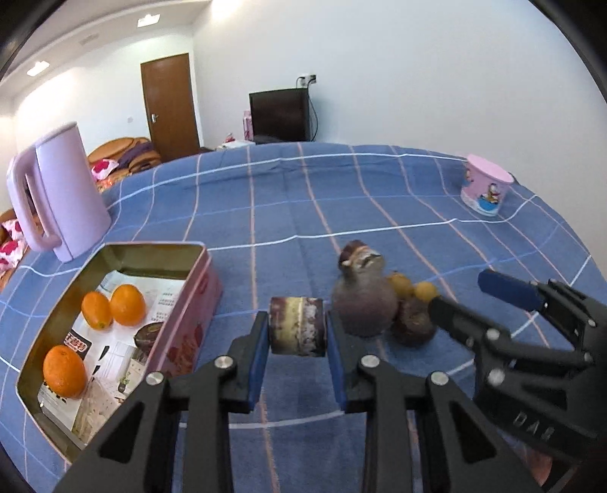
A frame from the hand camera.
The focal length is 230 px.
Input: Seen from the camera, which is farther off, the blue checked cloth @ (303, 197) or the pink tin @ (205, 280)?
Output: blue checked cloth
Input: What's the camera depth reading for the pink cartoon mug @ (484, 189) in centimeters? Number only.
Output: 28.7
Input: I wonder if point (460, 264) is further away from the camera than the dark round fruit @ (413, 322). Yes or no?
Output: Yes.
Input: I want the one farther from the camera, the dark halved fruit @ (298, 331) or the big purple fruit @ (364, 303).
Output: big purple fruit
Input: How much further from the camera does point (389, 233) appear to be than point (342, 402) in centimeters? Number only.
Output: 19.7
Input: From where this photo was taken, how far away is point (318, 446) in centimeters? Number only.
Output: 10.2
